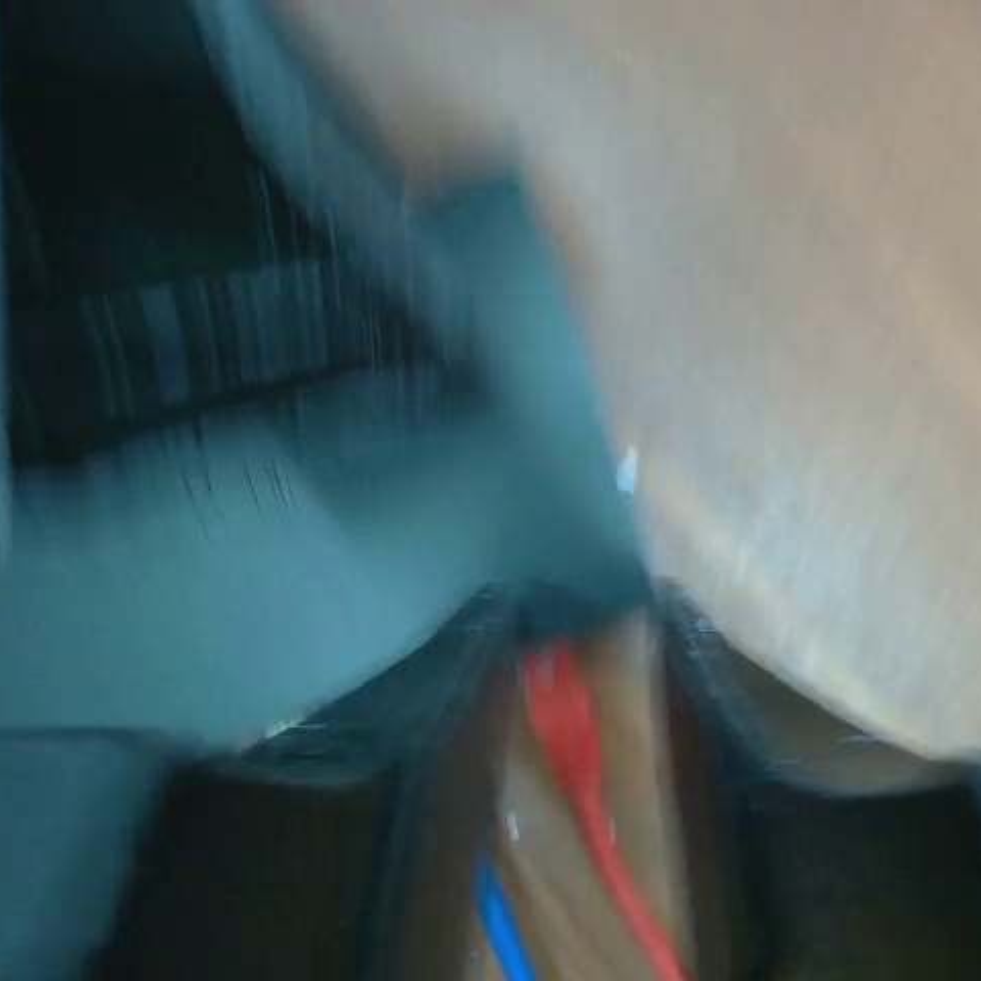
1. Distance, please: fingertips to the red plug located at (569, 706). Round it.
Approximately 4 centimetres
